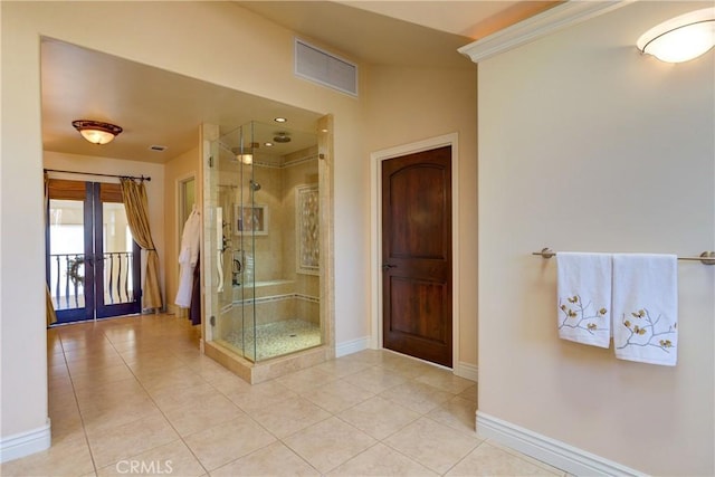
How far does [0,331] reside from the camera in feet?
6.22

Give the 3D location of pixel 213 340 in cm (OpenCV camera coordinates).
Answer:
(-153, 108, 362)

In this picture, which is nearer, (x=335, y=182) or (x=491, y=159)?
(x=491, y=159)

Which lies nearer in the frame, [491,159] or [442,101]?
[491,159]

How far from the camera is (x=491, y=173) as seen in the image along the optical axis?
2.14 metres

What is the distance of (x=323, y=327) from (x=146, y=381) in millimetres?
1638

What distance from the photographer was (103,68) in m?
2.47

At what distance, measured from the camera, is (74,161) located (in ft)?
16.6

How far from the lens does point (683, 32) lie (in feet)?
4.54

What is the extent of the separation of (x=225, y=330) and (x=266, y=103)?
7.87 feet

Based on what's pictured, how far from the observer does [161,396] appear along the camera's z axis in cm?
271

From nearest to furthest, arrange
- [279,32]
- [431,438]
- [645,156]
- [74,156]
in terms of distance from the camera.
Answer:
[645,156] < [431,438] < [279,32] < [74,156]

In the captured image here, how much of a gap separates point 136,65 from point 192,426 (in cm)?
251

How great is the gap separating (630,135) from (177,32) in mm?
2952

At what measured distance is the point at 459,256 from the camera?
121 inches

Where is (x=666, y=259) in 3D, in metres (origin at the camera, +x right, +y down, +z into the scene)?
(1.38, 0.09, 1.52)

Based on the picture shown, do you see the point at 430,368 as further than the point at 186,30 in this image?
Yes

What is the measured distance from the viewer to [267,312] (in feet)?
14.3

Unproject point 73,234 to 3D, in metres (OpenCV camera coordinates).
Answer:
(-4.21, -0.07, 5.05)

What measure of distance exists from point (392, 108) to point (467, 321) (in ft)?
7.41

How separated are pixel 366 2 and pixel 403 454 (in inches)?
119

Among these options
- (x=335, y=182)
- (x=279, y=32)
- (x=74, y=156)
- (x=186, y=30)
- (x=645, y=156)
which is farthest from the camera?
(x=74, y=156)

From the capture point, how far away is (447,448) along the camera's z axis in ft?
6.64
